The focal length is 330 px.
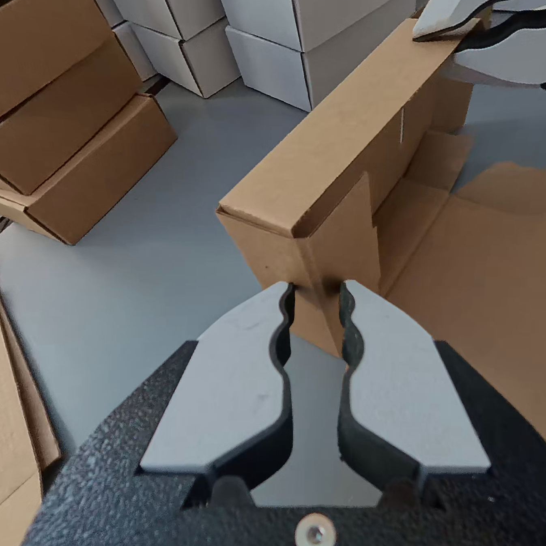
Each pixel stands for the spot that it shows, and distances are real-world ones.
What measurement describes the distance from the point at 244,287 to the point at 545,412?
0.192 m

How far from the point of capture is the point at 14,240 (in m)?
0.341

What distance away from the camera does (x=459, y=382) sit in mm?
71

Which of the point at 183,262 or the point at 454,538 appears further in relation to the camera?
the point at 183,262

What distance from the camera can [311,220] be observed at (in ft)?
0.377

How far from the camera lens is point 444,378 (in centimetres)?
7.3

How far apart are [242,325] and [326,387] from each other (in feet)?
0.332

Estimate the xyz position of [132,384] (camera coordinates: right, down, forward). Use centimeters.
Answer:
(-8.8, 7.4, 21.7)

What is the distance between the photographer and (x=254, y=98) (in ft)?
1.244

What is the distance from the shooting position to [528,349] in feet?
0.515

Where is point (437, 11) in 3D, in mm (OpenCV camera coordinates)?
(72, -110, 147)

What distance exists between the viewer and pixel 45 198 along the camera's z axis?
29.2 centimetres

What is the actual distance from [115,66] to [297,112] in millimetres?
159

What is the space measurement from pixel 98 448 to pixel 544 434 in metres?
0.184

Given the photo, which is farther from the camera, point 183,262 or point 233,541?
point 183,262

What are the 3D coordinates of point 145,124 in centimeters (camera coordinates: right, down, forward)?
(-11.2, -13.1, 33.9)

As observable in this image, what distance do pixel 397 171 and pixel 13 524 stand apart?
0.308 meters

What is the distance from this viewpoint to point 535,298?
0.171 m

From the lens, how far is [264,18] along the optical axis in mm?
297

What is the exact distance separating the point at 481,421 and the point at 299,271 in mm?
80
